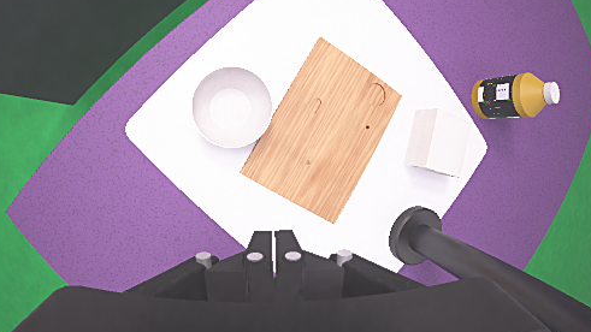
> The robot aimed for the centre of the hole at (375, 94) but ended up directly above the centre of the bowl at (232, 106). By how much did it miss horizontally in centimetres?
19.2
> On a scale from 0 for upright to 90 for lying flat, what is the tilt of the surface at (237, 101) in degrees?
90
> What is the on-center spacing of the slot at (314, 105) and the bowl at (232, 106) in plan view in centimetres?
10.4
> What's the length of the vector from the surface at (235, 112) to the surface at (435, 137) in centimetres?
25.8
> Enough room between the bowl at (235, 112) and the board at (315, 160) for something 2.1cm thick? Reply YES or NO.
NO
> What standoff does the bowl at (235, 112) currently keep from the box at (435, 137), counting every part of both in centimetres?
20.8
